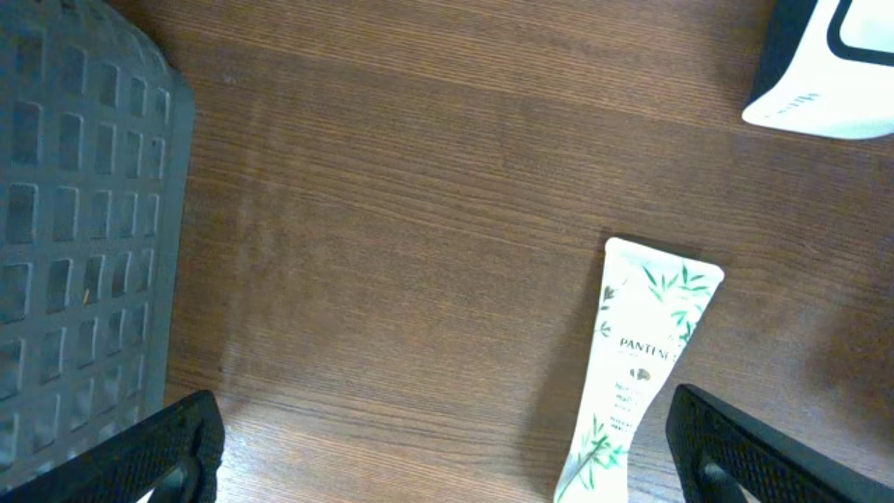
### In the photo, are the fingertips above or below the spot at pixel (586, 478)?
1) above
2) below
1)

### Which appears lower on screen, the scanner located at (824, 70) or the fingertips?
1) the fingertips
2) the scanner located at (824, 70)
1)

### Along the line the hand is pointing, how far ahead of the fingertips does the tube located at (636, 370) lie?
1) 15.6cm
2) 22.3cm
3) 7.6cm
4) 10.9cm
1)

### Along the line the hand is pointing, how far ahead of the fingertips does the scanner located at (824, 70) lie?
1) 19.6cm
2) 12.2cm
1)

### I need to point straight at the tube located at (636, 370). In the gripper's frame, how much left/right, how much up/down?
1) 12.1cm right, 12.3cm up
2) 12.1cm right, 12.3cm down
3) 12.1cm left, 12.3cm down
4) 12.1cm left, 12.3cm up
2)

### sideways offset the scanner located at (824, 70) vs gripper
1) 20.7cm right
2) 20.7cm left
1)

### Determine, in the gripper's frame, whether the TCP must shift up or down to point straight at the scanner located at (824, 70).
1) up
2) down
1)

